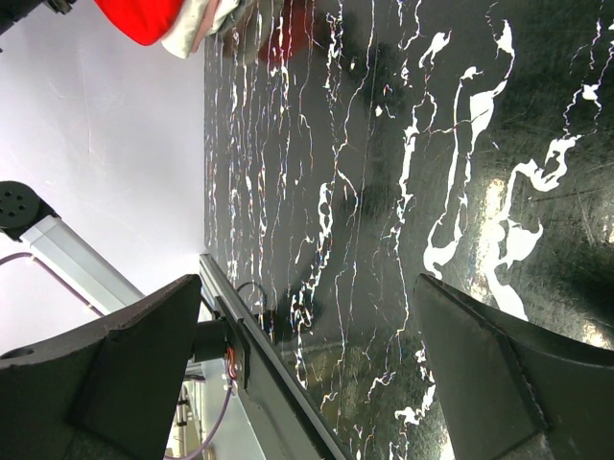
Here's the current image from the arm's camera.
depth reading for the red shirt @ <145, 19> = 54 cm
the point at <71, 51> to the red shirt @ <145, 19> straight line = 24 cm
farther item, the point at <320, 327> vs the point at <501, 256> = The point at <320, 327>
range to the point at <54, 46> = 66 cm
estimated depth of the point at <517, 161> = 16 cm
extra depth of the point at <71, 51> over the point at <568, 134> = 54 cm
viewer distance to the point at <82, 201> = 74 cm
